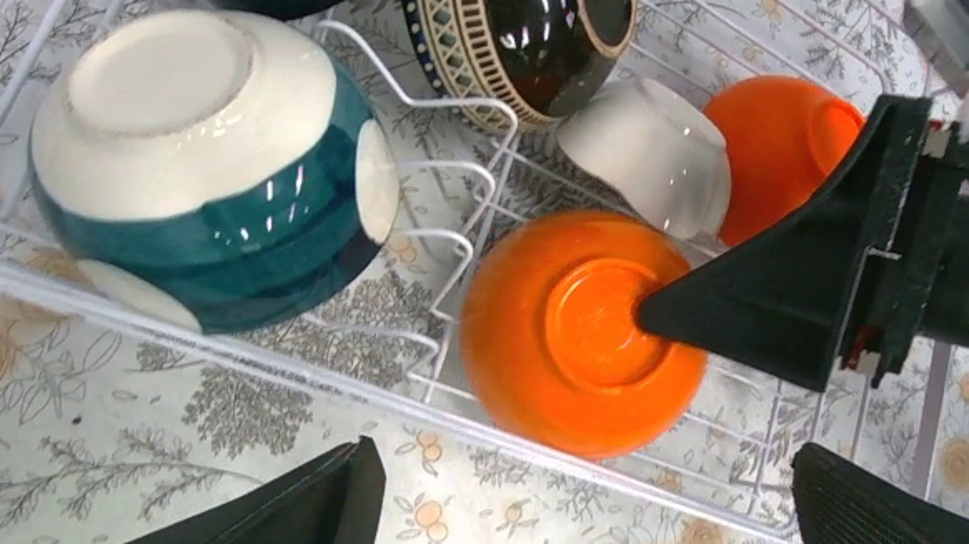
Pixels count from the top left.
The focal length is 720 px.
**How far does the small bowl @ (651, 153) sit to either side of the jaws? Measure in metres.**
Right 0.029 metres

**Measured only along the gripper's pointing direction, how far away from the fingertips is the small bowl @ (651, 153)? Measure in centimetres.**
20.0 centimetres

